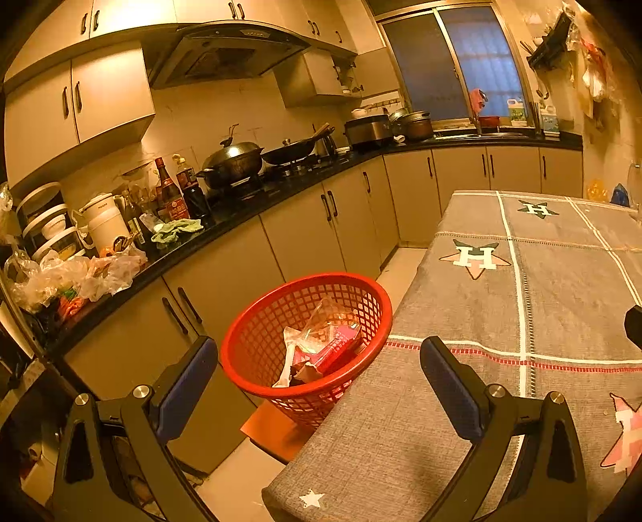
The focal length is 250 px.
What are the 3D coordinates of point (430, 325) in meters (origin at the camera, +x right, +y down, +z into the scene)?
(0.110, 0.058, 0.221)

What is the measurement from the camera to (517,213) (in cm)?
37.0

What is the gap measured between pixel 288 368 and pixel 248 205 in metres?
0.644

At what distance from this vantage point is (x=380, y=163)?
1.538 metres

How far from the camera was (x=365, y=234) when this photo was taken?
143.1 centimetres

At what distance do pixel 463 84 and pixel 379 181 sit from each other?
1.228 meters

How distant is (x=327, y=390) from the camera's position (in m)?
0.191

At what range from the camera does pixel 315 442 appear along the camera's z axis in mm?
152

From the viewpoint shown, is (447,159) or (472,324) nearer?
(472,324)

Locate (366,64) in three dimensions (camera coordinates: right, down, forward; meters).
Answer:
(0.419, -1.787, 1.605)

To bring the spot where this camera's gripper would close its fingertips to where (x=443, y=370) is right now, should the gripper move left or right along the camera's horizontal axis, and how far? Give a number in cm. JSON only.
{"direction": "right", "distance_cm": 4.8}

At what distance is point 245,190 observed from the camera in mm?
1077

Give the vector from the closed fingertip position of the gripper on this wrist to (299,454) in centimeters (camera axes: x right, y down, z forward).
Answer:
(-1.4, 10.6, 1.5)

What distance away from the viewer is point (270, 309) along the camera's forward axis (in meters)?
0.360

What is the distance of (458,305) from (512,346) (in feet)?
0.257

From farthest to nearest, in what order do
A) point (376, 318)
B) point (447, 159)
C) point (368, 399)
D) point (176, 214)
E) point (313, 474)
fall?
1. point (447, 159)
2. point (176, 214)
3. point (376, 318)
4. point (368, 399)
5. point (313, 474)

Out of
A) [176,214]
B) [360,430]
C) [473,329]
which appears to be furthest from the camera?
[176,214]

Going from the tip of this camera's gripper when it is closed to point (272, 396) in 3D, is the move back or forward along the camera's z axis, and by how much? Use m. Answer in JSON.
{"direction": "forward", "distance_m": 0.063}

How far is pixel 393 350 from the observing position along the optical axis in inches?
8.29

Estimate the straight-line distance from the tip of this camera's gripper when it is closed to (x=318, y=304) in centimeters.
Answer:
22.1

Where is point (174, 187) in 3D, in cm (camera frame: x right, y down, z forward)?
(-51.5, -28.4, 74.0)

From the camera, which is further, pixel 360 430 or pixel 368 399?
pixel 368 399

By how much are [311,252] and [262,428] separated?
0.794m

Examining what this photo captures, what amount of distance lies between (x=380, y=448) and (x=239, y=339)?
228 mm

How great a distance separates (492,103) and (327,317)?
221.3 cm

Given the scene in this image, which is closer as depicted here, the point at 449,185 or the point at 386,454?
the point at 386,454

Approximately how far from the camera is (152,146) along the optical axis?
891 millimetres
